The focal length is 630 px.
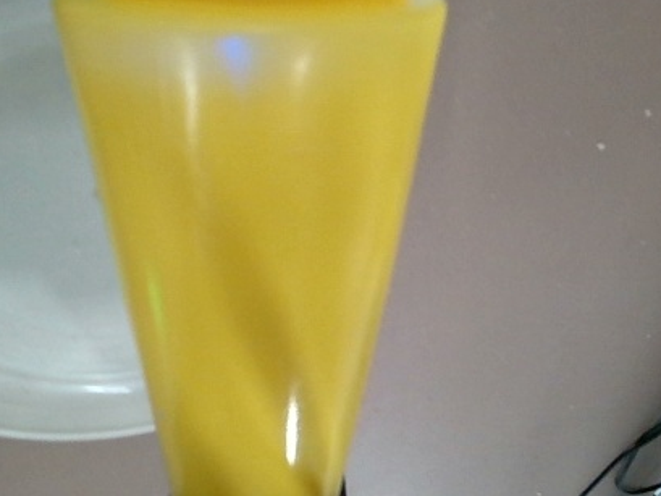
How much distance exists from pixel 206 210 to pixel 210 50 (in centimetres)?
2.2

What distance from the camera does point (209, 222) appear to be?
0.091 meters

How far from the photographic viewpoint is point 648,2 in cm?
24.6

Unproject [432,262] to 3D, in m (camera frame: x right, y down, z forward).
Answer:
(0.049, 0.007, 0.307)

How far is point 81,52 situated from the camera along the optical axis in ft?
0.304

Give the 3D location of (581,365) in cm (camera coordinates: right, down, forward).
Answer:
(17.4, 8.2, 43.9)

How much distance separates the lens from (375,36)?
0.102 metres

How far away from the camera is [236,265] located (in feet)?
0.307

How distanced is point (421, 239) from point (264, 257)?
206 mm

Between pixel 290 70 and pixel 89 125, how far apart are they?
33mm

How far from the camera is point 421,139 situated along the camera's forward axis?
25.2cm

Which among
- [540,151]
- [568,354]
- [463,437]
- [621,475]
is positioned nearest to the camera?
[540,151]

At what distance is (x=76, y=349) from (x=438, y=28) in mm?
186

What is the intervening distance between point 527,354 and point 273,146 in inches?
13.72

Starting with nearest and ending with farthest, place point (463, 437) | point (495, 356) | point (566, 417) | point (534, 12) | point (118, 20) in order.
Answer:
point (118, 20) < point (534, 12) < point (495, 356) < point (463, 437) < point (566, 417)

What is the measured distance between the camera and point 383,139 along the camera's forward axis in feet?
0.518

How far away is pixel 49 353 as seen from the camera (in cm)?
24.8

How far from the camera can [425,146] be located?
25.6 cm

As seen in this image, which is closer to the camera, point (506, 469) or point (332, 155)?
point (332, 155)

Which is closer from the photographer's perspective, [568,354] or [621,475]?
[568,354]

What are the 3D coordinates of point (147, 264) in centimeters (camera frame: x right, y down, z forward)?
(-2.9, 0.3, 9.7)

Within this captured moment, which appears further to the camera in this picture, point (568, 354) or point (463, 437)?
point (463, 437)

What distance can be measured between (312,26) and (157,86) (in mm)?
24
